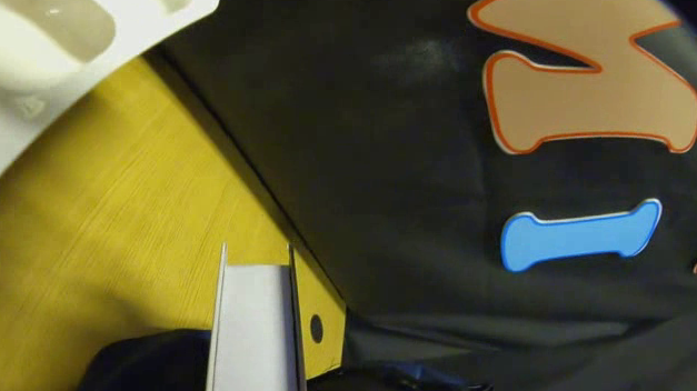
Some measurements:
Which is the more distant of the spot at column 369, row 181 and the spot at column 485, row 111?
the spot at column 369, row 181
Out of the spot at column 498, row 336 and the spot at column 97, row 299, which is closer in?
the spot at column 97, row 299
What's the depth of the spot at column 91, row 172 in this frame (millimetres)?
around 240 millimetres
